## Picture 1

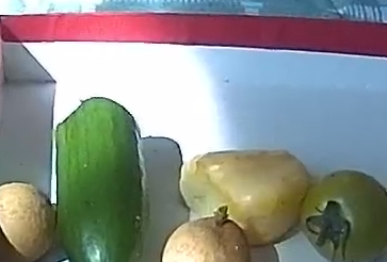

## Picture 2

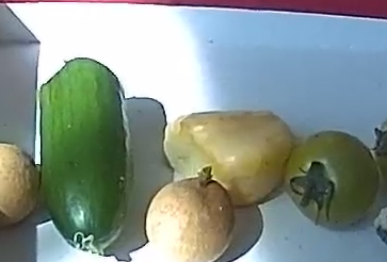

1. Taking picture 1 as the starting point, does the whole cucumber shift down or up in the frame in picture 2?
up
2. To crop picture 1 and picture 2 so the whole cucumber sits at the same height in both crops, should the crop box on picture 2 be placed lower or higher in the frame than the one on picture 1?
higher
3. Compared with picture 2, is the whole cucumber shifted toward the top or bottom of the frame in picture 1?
bottom
